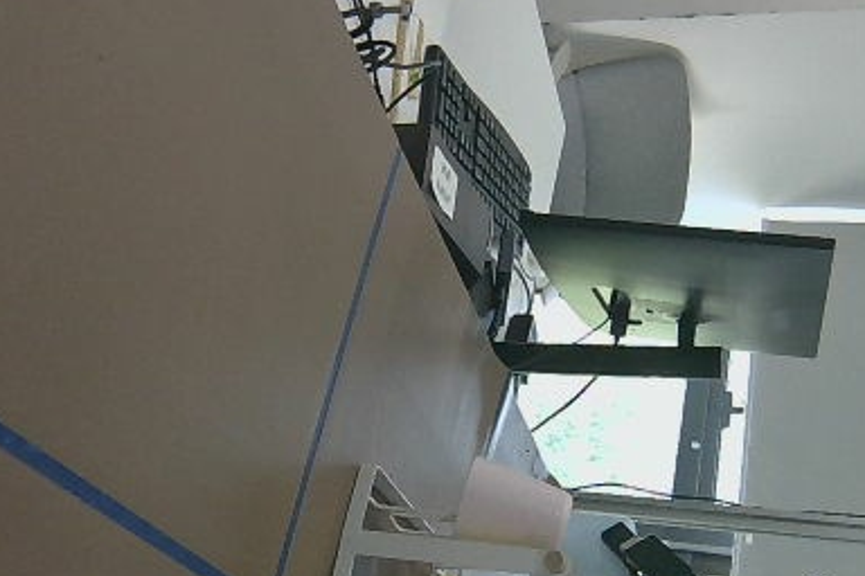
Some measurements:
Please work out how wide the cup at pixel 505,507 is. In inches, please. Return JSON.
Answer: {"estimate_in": 3.3}
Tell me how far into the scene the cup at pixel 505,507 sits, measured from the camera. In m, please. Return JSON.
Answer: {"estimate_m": 0.809}
